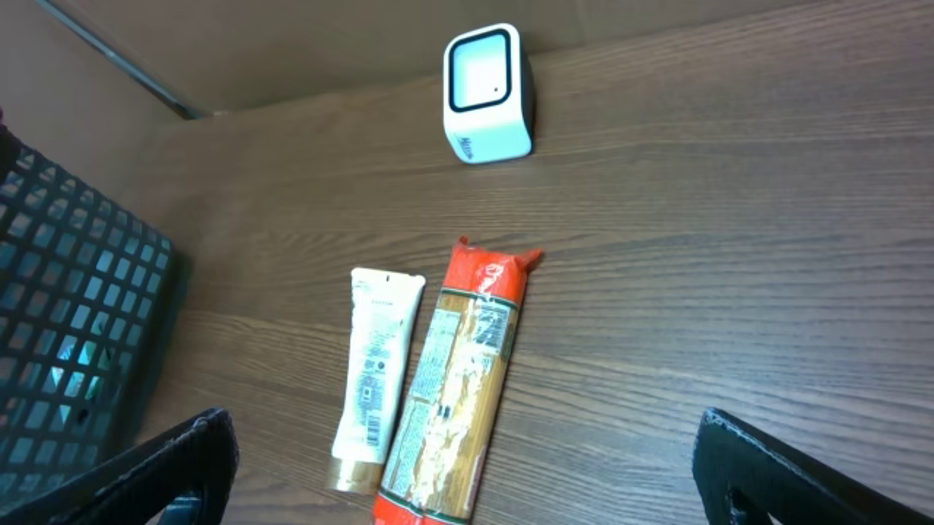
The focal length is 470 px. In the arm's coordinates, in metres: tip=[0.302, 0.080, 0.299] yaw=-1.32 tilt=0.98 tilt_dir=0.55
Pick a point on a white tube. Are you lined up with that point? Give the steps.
White tube: at (387, 290)
Where the gripper would land if lowered straight down: (631, 488)
Error right in the picture ≈ -0.202 m
Error up in the picture ≈ 0.177 m
Picture right, in the arm's axes = (cos(yaw), sin(yaw)) = (cos(-1.32), sin(-1.32)) = (0.248, -0.969)
Picture up, in the arm's axes = (-sin(yaw), cos(yaw)) = (0.969, 0.248)
Move = error right × picture right + error up × picture up = -0.202 × (0.248, -0.969) + 0.177 × (0.969, 0.248) = (0.121, 0.240) m
Goal = tip + move = (0.302, 0.080) + (0.121, 0.240) = (0.423, 0.320) m
Length of the move = √(0.121² + 0.240²) = 0.269 m
Lined up (within 0.02 m)? 0.269 ≥ 0.02, so no
